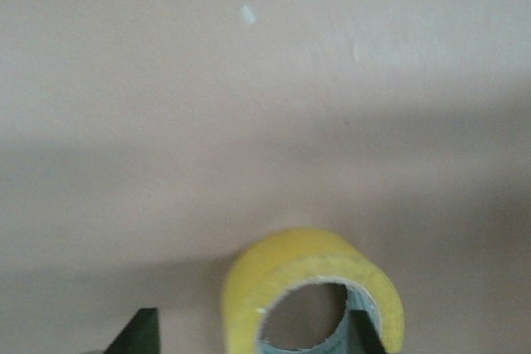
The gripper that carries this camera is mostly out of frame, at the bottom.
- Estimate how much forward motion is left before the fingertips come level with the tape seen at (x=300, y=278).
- 4.9 cm
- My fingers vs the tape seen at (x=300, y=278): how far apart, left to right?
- Right 2.2 cm
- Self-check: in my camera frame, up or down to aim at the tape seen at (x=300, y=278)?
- Up
